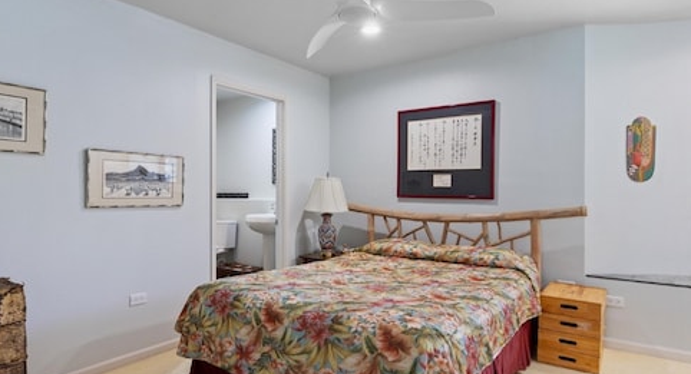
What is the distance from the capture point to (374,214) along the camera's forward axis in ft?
14.3

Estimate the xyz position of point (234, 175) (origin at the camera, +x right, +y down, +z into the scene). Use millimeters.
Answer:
(-1540, -156, 5698)

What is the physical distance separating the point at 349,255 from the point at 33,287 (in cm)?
232

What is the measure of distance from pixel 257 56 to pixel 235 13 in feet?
2.83

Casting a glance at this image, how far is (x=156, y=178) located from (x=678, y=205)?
399 centimetres

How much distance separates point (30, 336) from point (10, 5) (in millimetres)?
1964

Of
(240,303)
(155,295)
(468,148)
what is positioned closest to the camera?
(240,303)

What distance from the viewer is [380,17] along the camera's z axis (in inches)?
92.0

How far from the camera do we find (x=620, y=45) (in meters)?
3.52

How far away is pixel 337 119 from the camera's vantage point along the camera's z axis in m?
4.84

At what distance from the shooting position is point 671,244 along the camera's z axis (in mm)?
3395

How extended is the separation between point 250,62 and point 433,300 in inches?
109

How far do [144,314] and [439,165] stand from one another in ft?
9.54

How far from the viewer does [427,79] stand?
423 centimetres

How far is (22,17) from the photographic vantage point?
241 cm

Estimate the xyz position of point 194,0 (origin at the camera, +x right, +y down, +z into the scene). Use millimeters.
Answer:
(-1062, -1302, 2895)

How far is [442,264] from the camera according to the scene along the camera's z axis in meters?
3.37

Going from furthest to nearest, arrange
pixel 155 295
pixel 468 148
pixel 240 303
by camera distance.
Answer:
pixel 468 148
pixel 155 295
pixel 240 303

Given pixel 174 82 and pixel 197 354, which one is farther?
pixel 174 82

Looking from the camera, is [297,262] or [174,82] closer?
[174,82]

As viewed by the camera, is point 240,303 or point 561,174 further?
point 561,174

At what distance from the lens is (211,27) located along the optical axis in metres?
3.37

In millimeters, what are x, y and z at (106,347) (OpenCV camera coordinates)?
(-1657, 1113, 2789)
